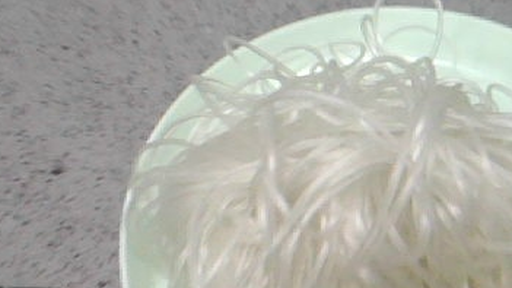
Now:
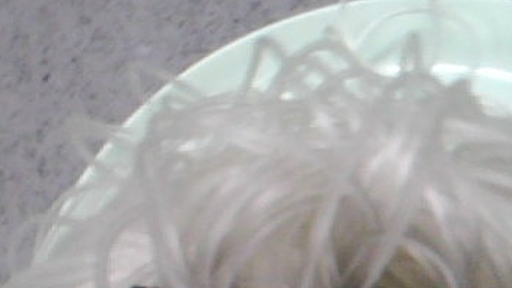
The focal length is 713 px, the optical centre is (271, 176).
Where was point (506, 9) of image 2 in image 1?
[464, 21]
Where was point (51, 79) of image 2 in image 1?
[139, 43]
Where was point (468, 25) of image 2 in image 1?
[438, 30]
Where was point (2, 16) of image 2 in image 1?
out of view
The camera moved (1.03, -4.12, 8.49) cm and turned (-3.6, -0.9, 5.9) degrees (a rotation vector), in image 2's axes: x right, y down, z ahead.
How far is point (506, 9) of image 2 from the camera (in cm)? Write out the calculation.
In image 1: (464, 21)
Lens distortion: small
Without the rotation = (464, 21) rotated by (3.6, 0.9, -5.9) degrees = (460, -47)
Disparity in y = -47 − 9 = -56 px
Pixels from centre = -47 − 176 = -223 px
Depth = (focal length × move down − pixels from centre × move ahead) ÷ disparity = (713 × (-4.12) − (-223) × 8.49) ÷ (-56) = (-2937.56 − (-1893.27)) ÷ (-56) = -1044.29 ÷ (-56) = 18.6 cm
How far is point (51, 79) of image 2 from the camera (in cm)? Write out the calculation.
In image 1: (139, 43)
Lens distortion: small
Without the rotation = (139, 43) rotated by (3.6, 0.9, -5.9) degrees = (133, 11)
Disparity in x = 133 − 51 = 82 px
Pixels from centre = 133 − 271 = -138 px
Depth = (focal length × move right − pixels from centre × move ahead) ÷ disparity = (713 × 1.03 − (-138) × 8.49) ÷ 82 = (734.39 − (-1171.62)) ÷ 82 = 1906.01 ÷ 82 = 23.2 cm
